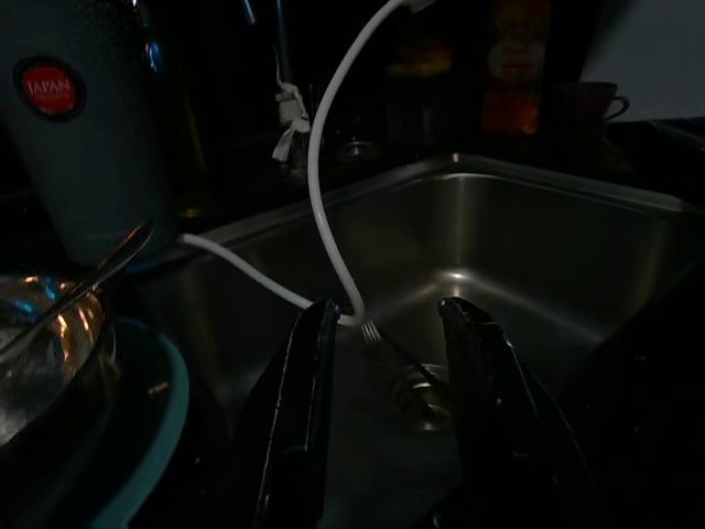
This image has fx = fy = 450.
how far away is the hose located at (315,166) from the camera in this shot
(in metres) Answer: ~0.452 m
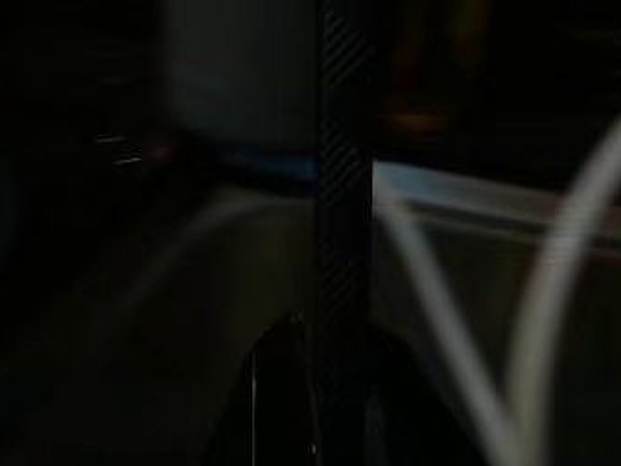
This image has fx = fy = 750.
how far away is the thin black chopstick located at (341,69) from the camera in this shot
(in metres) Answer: ~0.072 m
